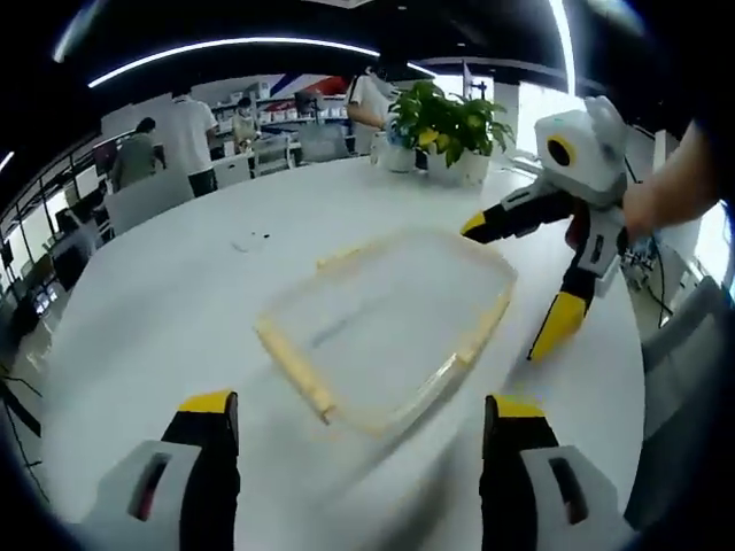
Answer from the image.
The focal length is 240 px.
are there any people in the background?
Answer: yes, a few people are standing in the back of the room.
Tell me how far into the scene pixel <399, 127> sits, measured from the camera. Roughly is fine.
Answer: 68 centimeters
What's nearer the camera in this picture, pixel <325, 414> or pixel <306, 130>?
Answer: pixel <325, 414>
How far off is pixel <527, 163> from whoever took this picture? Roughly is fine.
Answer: 279 centimeters
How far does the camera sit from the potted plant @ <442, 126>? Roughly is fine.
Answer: 55 centimeters
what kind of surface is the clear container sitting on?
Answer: a smooth white table
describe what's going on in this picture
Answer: a gripper's jaws point at a clear container with yellowish edge pieces on a white table, while a hand holds another gripper on the right and there are leafy plants and people further back.
